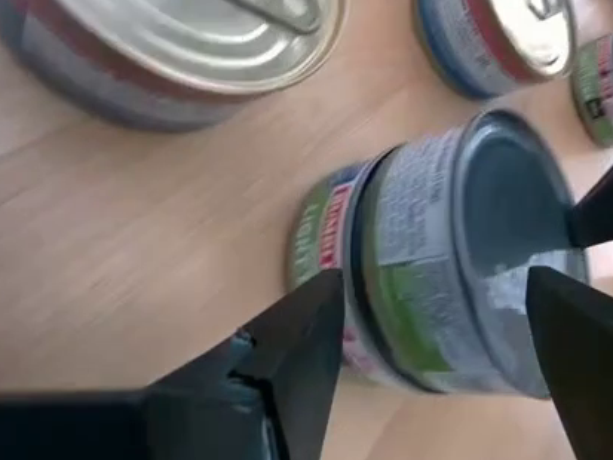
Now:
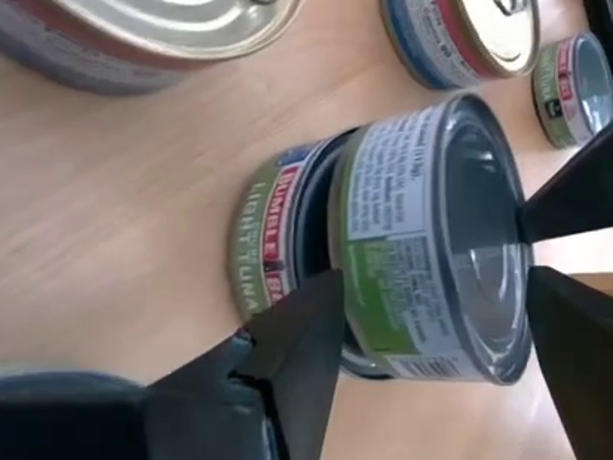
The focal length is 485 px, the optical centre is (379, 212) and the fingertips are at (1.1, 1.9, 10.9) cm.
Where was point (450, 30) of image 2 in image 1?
[486, 39]
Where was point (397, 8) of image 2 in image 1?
[431, 23]
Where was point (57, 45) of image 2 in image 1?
[123, 92]
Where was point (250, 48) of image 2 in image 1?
[295, 78]
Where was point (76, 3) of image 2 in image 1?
[139, 52]
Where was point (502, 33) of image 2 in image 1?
[538, 37]
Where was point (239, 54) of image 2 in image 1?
[285, 85]
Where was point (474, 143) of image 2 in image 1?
[508, 155]
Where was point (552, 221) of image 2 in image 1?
[604, 224]
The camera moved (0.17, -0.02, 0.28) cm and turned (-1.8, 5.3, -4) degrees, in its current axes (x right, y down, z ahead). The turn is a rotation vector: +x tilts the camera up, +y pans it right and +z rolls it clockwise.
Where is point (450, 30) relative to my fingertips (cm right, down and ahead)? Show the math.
Match in image 1: (486, 39)
Lens distortion: small
Without the rotation = (486, 39) rotated by (1.8, -5.3, 4) degrees = (453, 31)
Parallax in x = 453 − 450 = 3 px, too small to triangulate
Depth ≈ 21.5 cm
Right of the camera = (x − centre x) × depth / focal length = (450 − 379) × 21.5 / 485 = 3.1 cm
Down from the camera = (y − centre y) × depth / focal length = (30 − 212) × 21.5 / 485 = -8.1 cm
Offset = (right, down, depth) − fingertips = (3.1, -8.1, 21.5) − (1.1, 1.9, 10.9) = (2.0, -10.0, 10.6) cm
If I closed now, would that point be between the fingertips? no
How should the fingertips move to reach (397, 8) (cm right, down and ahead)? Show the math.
Match in image 1: (431, 23)
Lens distortion: small
Without the rotation = (431, 23) rotated by (1.8, -5.3, 4) degrees = (400, 9)
Parallax in x = 400 − 397 = 3 px, too small to triangulate
Depth ≈ 22.5 cm
Right of the camera = (x − centre x) × depth / focal length = (397 − 379) × 22.5 / 485 = 0.8 cm
Down from the camera = (y − centre y) × depth / focal length = (8 − 212) × 22.5 / 485 = -9.5 cm
Offset = (right, down, depth) − fingertips = (0.8, -9.5, 22.5) − (1.1, 1.9, 10.9) = (-0.3, -11.4, 11.6) cm
If I closed now, would that point be between the fingertips? no
